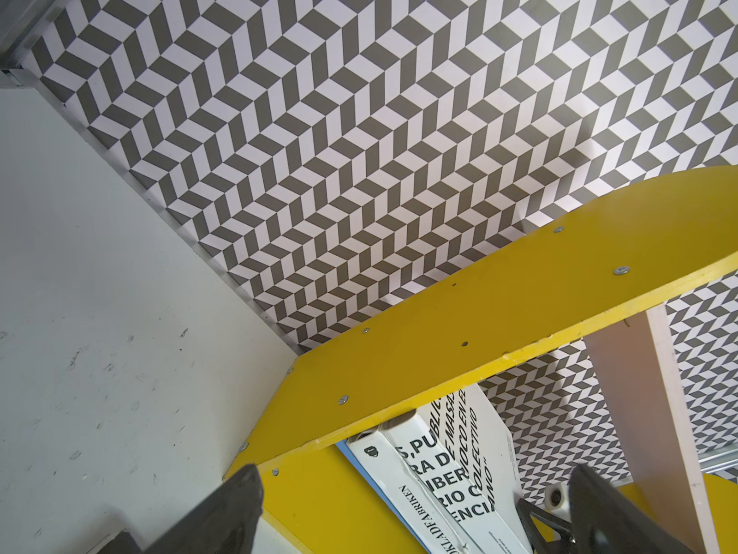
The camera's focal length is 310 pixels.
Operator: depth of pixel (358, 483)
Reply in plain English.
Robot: The depth is 473mm.
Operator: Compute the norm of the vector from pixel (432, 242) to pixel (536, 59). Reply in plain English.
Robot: That's roughly 223mm.
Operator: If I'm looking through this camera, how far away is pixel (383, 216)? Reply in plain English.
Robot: Its depth is about 424mm.
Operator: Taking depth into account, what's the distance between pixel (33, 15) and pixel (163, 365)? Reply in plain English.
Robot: Around 347mm.
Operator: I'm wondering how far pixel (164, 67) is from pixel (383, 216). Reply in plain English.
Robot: The distance is about 280mm.
